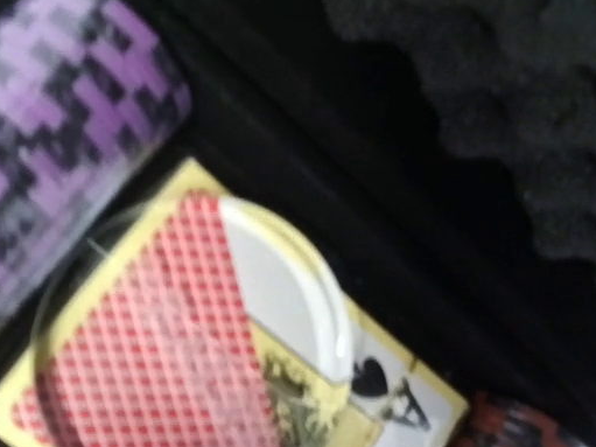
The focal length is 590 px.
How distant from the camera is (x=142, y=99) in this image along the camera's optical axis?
0.320 feet

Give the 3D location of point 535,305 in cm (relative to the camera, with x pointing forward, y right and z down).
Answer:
(13.3, 5.5, 1.9)

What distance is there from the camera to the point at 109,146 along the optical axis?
0.095 m

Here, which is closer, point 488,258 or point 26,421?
point 26,421

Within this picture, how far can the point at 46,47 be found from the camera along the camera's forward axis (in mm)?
89

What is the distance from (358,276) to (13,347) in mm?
70

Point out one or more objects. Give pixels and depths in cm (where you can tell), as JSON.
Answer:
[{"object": "red-backed deck", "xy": [141, 402], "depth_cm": 10.4}, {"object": "clear disc", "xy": [270, 272]}]

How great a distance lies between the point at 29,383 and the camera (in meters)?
0.097

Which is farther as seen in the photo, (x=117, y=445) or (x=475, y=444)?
(x=475, y=444)

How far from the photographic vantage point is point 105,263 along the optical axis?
0.103 metres

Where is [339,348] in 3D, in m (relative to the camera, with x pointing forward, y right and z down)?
(0.119, 0.008, 0.025)

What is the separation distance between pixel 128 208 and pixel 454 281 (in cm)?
7.1

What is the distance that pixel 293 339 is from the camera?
0.379ft

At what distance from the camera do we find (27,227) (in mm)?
88

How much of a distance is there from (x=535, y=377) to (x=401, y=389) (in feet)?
0.115

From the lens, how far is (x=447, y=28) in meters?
0.097

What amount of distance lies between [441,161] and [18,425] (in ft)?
0.311
